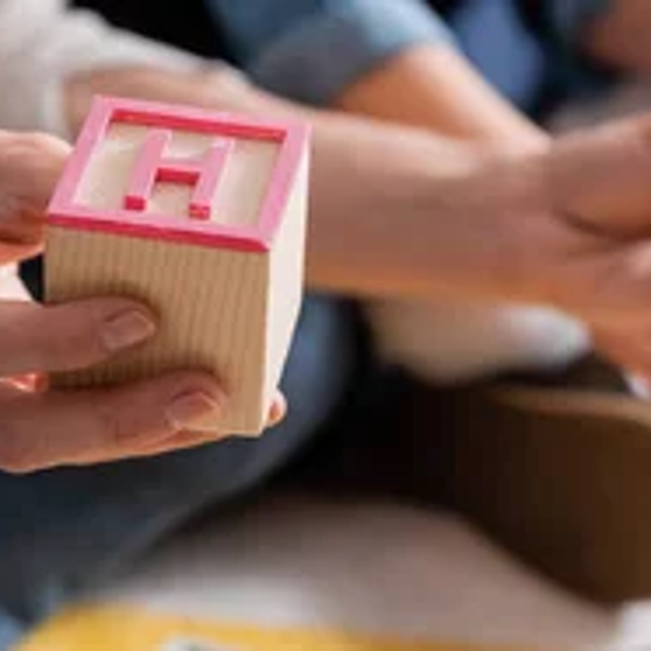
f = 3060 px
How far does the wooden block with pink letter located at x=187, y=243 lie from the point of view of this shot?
Approximately 59.8 cm.

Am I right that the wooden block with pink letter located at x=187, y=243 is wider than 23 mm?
Yes.

